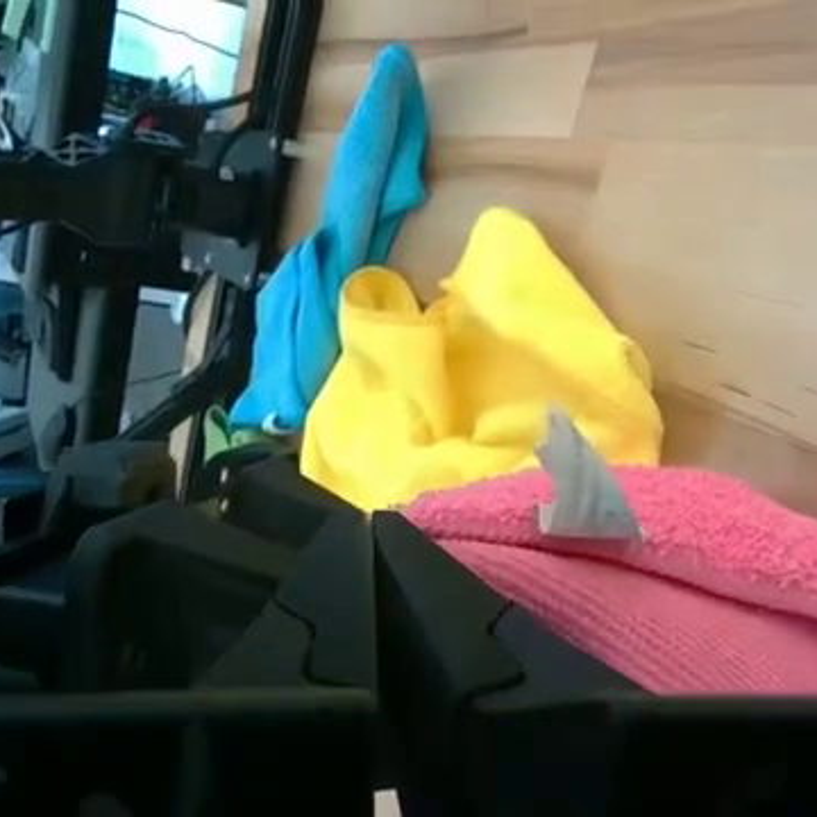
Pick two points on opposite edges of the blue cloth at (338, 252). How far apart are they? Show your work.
Real size ≈ 25.3 cm
Edges: (250, 428), (422, 87)
Size in pixels = √((422 − 250)² + (428 − 87)²) = 382 px
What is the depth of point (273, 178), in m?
0.582
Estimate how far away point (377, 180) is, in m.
0.419
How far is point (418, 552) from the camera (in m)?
0.090
